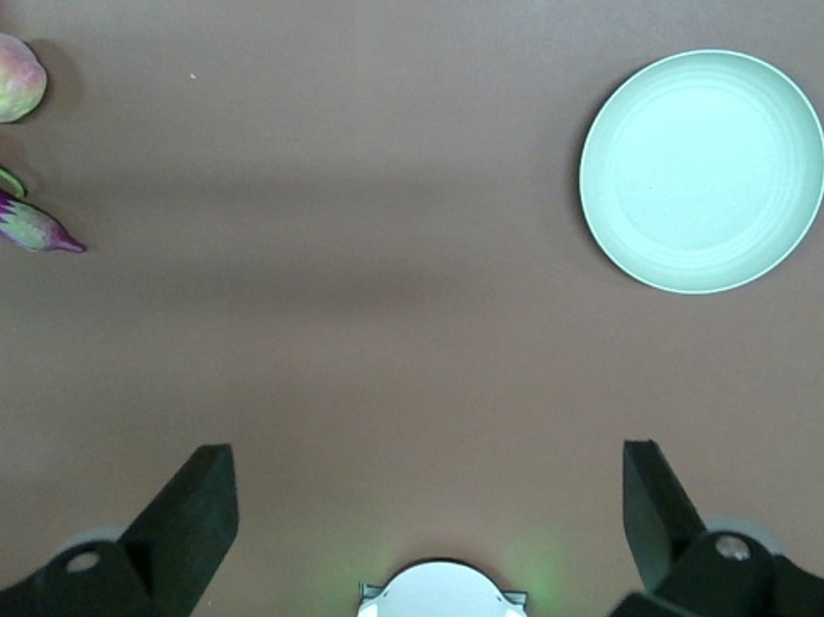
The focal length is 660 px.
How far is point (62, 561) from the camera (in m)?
0.10
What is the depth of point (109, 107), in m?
0.63
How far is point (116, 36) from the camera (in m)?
0.61
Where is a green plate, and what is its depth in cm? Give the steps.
Position in the image: (704, 153)
Edge pixels: (703, 51), (703, 293)
Size in pixels = 293 - 51 = 242 px
Physical size ~ 22.3 cm
Distance = focal length * physical size / size in pixels = 660 * 22.3 / 242 = 60.8 cm
